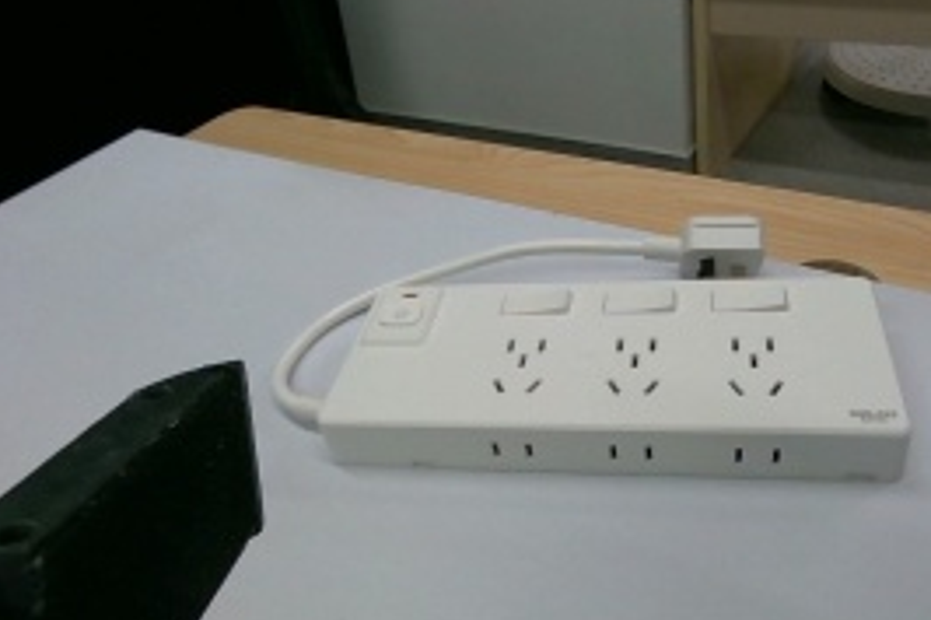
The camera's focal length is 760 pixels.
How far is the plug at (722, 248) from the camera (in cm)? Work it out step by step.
Physical size ≈ 3.4 cm
Edges: (680, 248), (761, 248)
Size in pixels = 761 - 680 = 81 px
Distance = focal length * physical size / size in pixels = 760 * 3.4 / 81 = 31.9 cm
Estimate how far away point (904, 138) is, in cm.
169.4
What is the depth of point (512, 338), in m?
0.312
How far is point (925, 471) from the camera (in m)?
0.263
